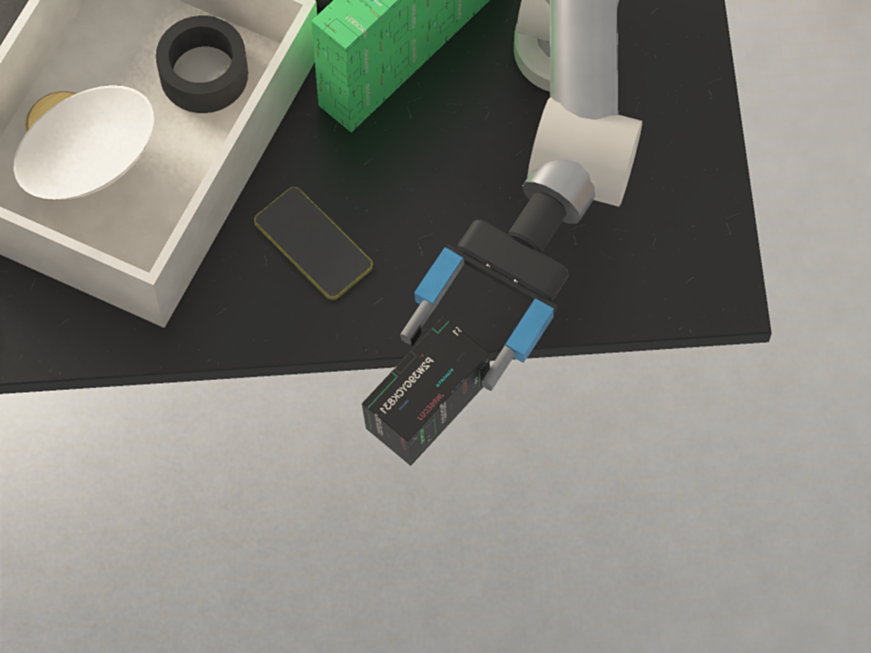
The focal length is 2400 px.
**Would a 0.2 metres slot accommodate the phone widthwise? Return a boolean.**
true

**Can I get the width of the bowl?**
That'd be about 0.17 metres.

**Would a 0.05 metres slot accommodate the roll of tape widthwise? Return a boolean.**
false

